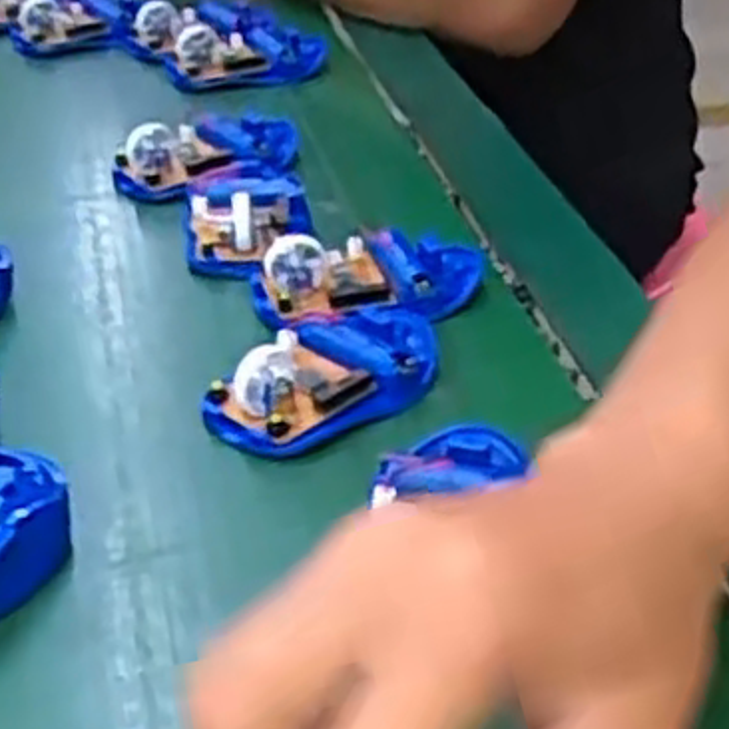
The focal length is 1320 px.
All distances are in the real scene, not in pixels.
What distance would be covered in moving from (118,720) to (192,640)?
37mm

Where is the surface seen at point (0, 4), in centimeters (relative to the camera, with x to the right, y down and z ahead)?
(-23.2, -22.9, 84.4)

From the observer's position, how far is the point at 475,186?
26.06 inches

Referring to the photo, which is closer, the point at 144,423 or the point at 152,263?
the point at 144,423

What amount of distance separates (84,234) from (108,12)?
27.3cm

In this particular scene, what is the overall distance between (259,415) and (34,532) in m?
0.100

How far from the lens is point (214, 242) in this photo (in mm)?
577

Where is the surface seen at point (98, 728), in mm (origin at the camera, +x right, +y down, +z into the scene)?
(-72, 99, 359)

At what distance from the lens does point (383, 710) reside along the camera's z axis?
0.797 feet

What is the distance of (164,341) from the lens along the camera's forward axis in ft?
1.731

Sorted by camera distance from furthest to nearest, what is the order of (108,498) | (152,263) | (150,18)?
(150,18), (152,263), (108,498)

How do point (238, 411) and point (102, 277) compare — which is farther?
point (102, 277)

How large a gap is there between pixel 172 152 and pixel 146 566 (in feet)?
0.939

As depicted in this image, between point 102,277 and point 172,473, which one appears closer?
point 172,473

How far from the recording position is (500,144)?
69.9 cm

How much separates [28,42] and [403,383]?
1.469ft

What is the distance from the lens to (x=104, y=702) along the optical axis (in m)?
0.364

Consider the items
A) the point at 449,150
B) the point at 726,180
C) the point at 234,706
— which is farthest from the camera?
the point at 726,180

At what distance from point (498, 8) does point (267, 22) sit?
0.461 ft

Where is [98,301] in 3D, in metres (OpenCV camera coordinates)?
(-0.110, -0.026, 0.546)

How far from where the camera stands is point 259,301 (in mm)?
545

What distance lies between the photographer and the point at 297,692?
24.7 centimetres

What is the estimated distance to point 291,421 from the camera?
1.552ft
